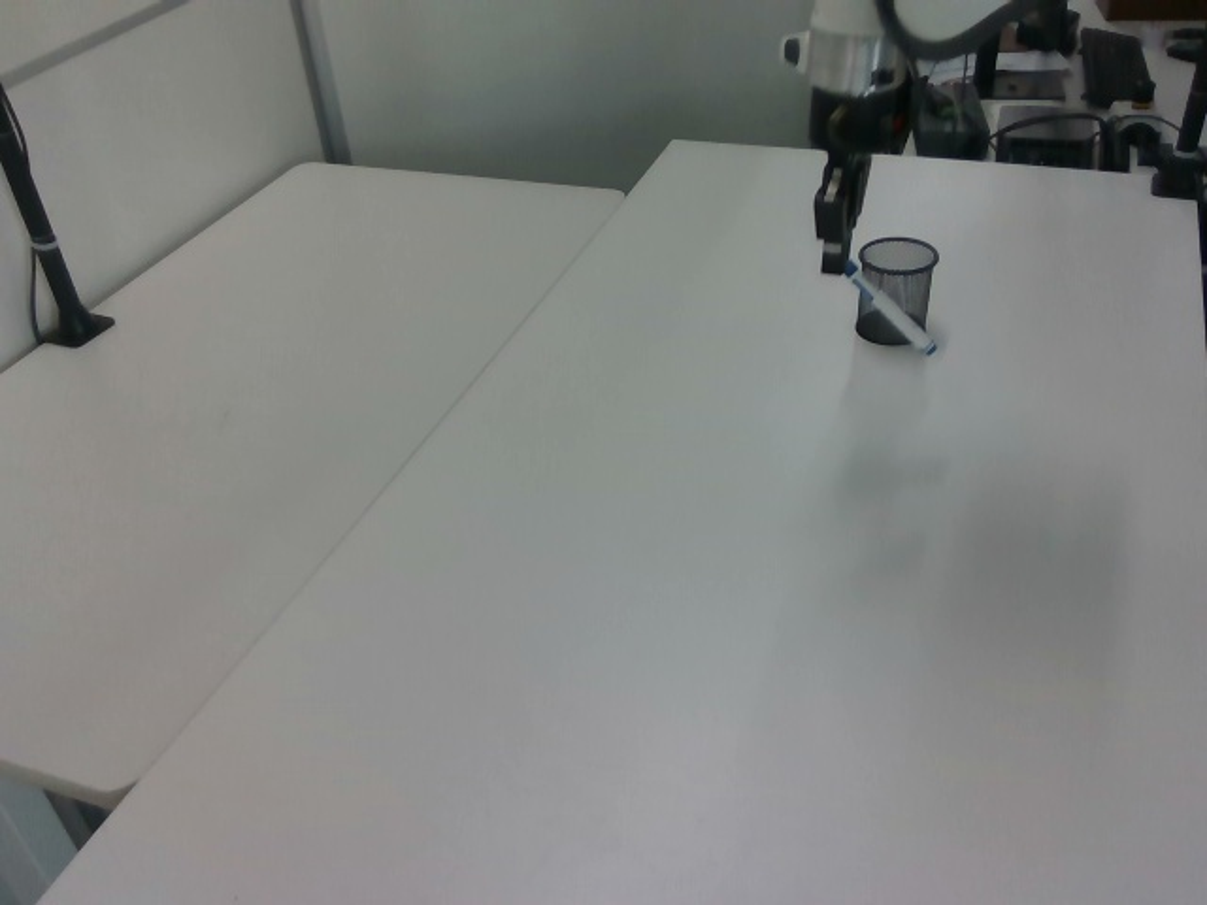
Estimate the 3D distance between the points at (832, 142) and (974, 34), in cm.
19.0
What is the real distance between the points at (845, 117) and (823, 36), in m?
0.072
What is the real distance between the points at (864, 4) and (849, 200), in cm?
17.8
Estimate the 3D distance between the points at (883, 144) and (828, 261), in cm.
12.3
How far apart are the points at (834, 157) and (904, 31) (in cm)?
17.2
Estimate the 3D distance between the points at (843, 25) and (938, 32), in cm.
13.0
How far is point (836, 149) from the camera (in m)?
1.037
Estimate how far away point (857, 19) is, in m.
0.970
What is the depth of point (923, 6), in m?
0.857
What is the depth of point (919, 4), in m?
0.857
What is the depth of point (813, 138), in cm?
105.2
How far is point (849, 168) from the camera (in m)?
1.043
